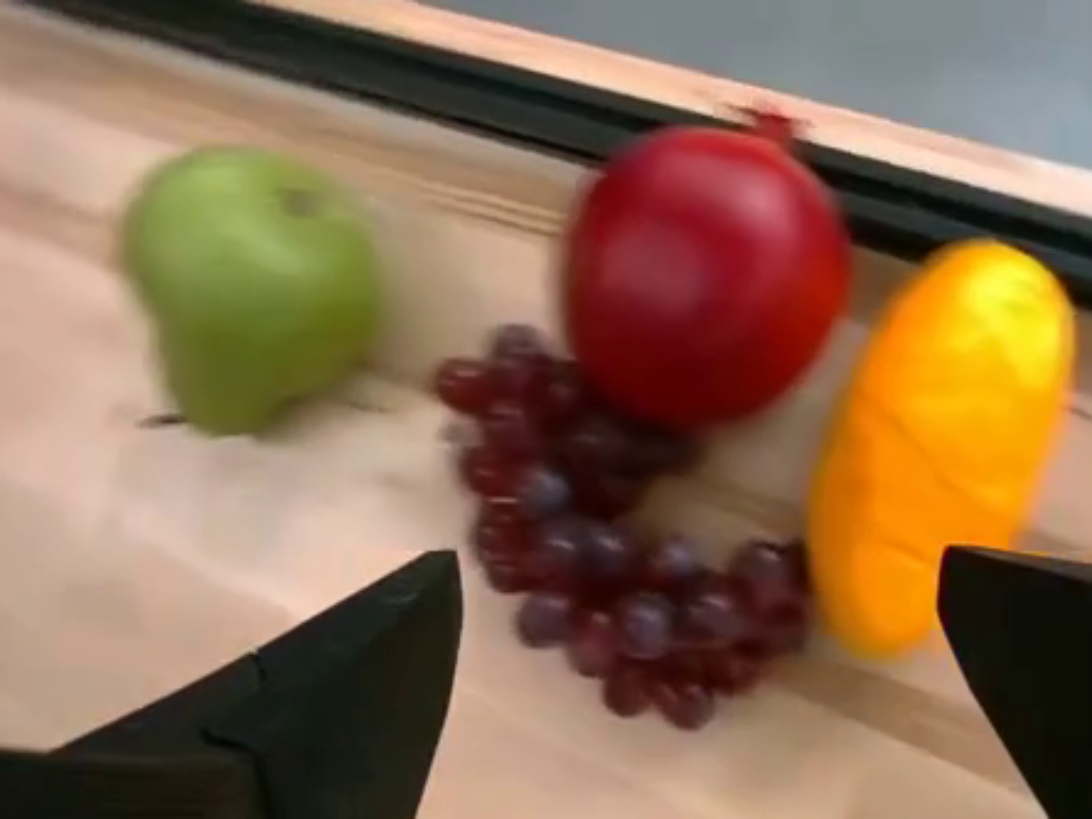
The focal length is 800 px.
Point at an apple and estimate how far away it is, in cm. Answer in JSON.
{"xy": [707, 271], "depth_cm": 19.0}
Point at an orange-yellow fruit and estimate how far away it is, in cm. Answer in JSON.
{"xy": [940, 439], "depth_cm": 18.5}
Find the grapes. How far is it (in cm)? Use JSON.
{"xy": [603, 530], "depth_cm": 21.7}
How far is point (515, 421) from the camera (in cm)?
21.9
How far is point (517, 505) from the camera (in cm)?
21.7
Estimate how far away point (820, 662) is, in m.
0.234
